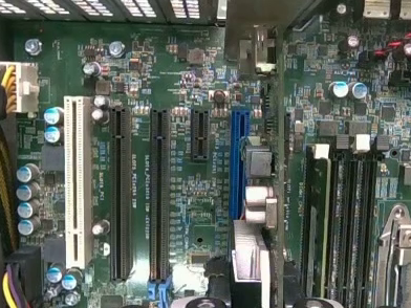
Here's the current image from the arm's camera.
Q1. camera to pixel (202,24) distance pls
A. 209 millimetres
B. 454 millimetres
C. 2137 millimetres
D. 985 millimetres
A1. A.

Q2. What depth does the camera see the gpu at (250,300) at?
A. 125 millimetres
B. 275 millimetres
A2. A.

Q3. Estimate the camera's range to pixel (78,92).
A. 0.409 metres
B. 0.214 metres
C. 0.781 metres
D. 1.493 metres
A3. B.

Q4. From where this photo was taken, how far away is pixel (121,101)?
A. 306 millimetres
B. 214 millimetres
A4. B.

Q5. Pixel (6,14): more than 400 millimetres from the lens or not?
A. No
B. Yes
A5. A.

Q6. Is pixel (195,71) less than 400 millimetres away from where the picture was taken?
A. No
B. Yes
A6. B.

